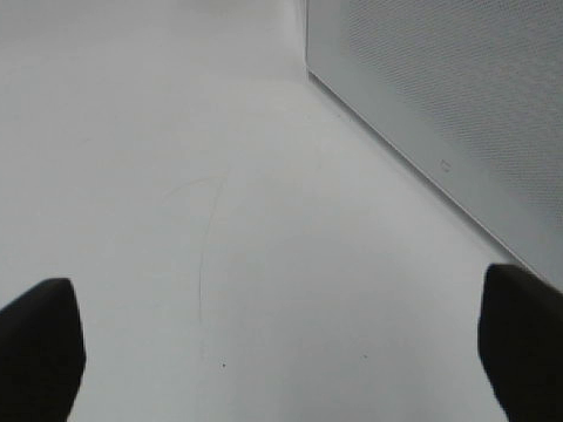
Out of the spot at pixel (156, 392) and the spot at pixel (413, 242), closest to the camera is the spot at pixel (156, 392).
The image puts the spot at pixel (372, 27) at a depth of 44 centimetres.
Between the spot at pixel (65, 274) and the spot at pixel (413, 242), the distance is 25 centimetres.
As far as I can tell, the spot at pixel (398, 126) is 47 centimetres from the camera.
